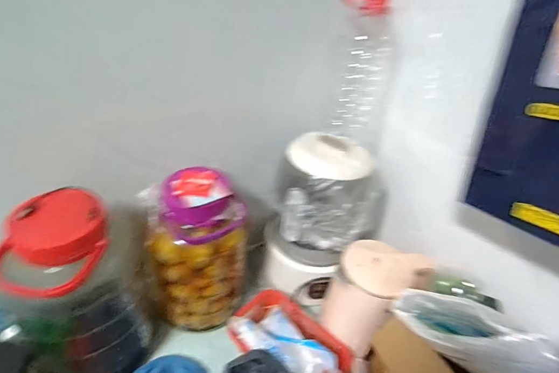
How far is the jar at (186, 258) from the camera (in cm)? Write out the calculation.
Edge pixels: (187, 167), (209, 329)
True size ≈ 32.5 cm
Apparent size = √((209 - 187)² + (329 - 167)²) = 163 px
Focal length ≈ 340 px
Distance from the camera = focal length × true size / apparent size = 340 × 32.5 / 163 = 67.8 cm
